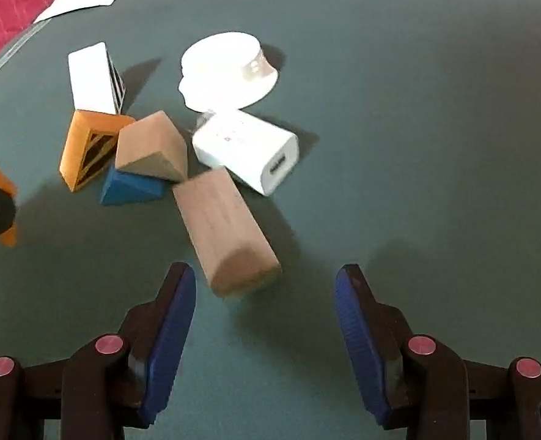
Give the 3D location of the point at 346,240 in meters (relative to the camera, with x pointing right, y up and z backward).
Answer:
(0.033, -0.009, -0.160)

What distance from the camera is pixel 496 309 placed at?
0.130 metres

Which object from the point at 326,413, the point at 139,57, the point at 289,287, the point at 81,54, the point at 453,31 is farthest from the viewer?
the point at 139,57

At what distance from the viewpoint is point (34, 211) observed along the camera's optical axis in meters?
0.197

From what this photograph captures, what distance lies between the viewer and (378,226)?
0.161 m

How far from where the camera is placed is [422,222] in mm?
158

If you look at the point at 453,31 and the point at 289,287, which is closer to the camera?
the point at 289,287

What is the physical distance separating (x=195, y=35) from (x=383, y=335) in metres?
0.286

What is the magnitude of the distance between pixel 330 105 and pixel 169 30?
18.7 centimetres

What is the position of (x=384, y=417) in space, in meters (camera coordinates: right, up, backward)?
(0.024, -0.042, -0.069)

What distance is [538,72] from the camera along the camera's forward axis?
204 mm

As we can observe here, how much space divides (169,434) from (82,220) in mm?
122

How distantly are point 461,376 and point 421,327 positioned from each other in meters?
0.067

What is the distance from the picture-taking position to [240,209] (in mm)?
160

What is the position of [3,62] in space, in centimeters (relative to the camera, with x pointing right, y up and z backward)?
(-33.2, 18.4, -34.9)

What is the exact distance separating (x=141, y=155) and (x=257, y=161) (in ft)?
0.188

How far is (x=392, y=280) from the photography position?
0.479ft

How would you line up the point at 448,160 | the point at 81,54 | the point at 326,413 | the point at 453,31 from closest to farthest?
1. the point at 326,413
2. the point at 448,160
3. the point at 81,54
4. the point at 453,31

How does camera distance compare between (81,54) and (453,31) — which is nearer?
(81,54)

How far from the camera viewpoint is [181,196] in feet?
0.551

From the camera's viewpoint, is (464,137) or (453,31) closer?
(464,137)

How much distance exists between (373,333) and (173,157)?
133mm

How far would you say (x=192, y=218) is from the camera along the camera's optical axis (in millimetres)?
161
